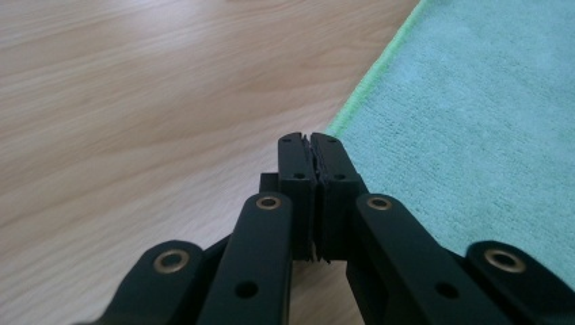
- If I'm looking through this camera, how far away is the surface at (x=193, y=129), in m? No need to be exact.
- 0.12 m
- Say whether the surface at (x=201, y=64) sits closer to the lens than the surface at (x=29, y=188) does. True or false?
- False
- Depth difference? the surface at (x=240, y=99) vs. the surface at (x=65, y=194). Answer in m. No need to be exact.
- 0.03 m
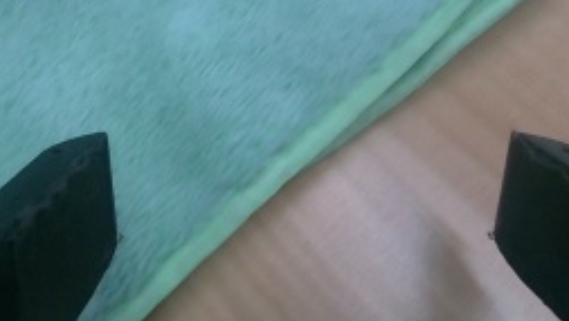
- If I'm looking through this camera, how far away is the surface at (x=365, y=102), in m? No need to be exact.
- 0.13 m
